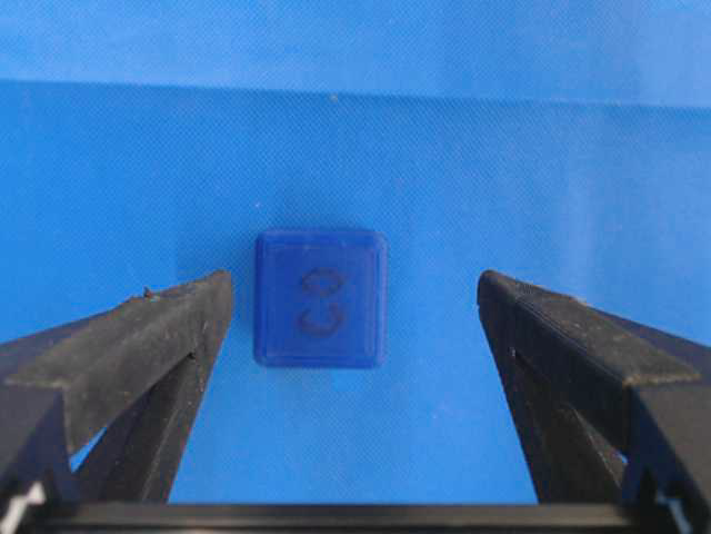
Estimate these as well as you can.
1. Measure the straight-line distance from the blue block located at (320, 298) to the spot at (624, 33). [cm] No need to be exact. Say it as you would aloud.
Fourteen centimetres.
2. distance from the spot at (110, 197) to the spot at (488, 27) in cm? No need to be exact. Say it as you would aloud.
Fourteen centimetres.
